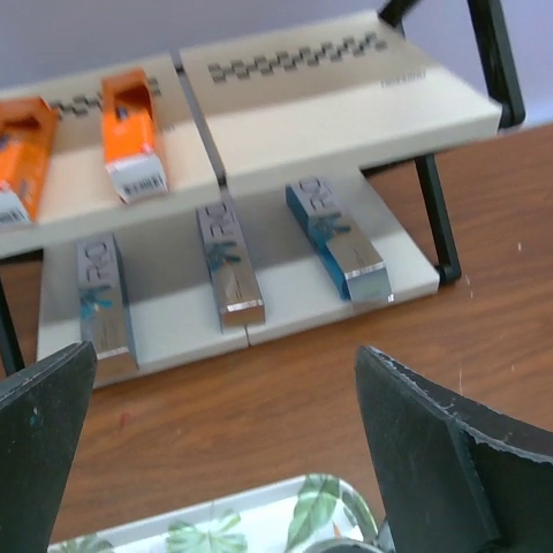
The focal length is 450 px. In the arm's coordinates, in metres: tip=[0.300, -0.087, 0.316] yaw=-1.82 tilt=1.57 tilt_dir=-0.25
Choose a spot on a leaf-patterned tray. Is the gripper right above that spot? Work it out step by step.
Leaf-patterned tray: pixel (288, 515)
Where the gripper would land: (276, 550)
Error right in the picture ~ 0.012 m
Error up in the picture ~ 0.026 m
Picture right, in the arm's axes = (cos(yaw), sin(yaw)) = (cos(-1.82), sin(-1.82)) = (-0.247, -0.969)
Picture up, in the arm's axes = (-sin(yaw), cos(yaw)) = (0.969, -0.247)
Move = error right * picture right + error up * picture up = 0.012 * (-0.247, -0.969) + 0.026 * (0.969, -0.247) = (0.022, -0.018) m
New position = tip + move = (0.300, -0.087) + (0.022, -0.018) = (0.322, -0.105) m
Length of the move = sqrt(0.022**2 + (-0.018)**2) = 0.028 m
Lined up (within 0.02 m)? 0.028 >= 0.02, so no
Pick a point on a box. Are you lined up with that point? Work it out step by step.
Box: pixel (1, 189)
Where the gripper would land: (276, 550)
Error right in the picture ~ -0.156 m
Error up in the picture ~ 0.159 m
Picture right, in the arm's axes = (cos(yaw), sin(yaw)) = (cos(-1.82), sin(-1.82)) = (-0.247, -0.969)
Picture up, in the arm's axes = (-sin(yaw), cos(yaw)) = (0.969, -0.247)
Move = error right * picture right + error up * picture up = -0.156 * (-0.247, -0.969) + 0.159 * (0.969, -0.247) = (0.193, 0.112) m
New position = tip + move = (0.300, -0.087) + (0.193, 0.112) = (0.493, 0.025) m
Length of the move = sqrt(0.193**2 + 0.112**2) = 0.223 m
Lined up (within 0.02 m)? 0.223 >= 0.02, so no
